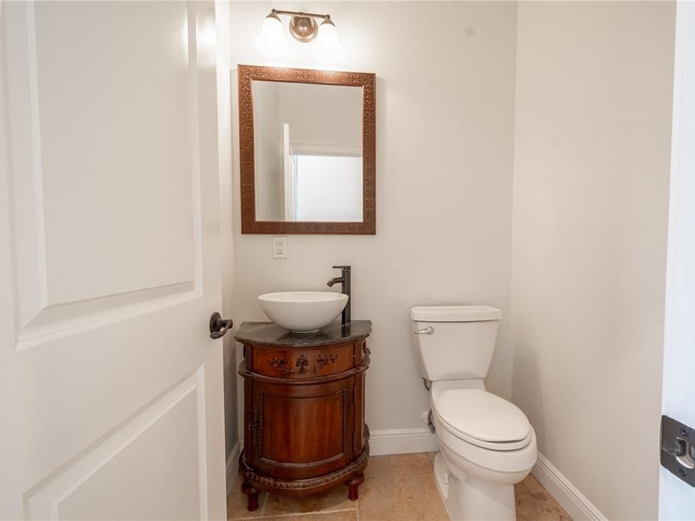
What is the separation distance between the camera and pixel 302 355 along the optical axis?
55.7 inches

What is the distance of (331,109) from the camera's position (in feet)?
5.88

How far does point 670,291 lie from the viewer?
1.16 ft

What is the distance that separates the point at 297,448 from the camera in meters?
1.43

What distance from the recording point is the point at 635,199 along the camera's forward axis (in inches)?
44.2

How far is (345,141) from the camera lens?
1.80 meters

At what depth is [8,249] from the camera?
0.41 metres

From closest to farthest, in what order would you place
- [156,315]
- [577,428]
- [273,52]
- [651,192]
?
[156,315]
[651,192]
[577,428]
[273,52]

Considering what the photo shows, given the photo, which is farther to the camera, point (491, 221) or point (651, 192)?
point (491, 221)

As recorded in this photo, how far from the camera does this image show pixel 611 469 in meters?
1.21

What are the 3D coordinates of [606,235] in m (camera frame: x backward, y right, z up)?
(-1.24, 0.99, 0.09)

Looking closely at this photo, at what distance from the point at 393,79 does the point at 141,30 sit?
1.44 m

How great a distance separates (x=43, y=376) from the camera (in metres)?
0.45

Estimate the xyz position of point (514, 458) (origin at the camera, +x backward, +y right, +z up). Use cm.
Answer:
(-115, 58, -69)

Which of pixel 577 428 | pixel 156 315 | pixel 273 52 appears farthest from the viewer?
pixel 273 52

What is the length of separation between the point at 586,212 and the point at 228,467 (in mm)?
1970

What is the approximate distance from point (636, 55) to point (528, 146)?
0.64m

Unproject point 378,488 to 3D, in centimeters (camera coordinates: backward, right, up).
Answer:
(-161, 15, -109)

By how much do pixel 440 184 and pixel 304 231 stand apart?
0.78m

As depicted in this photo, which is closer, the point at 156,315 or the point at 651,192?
the point at 156,315

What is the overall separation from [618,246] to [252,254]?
160cm

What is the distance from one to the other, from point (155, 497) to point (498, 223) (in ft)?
6.07

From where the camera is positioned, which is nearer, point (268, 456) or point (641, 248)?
point (641, 248)
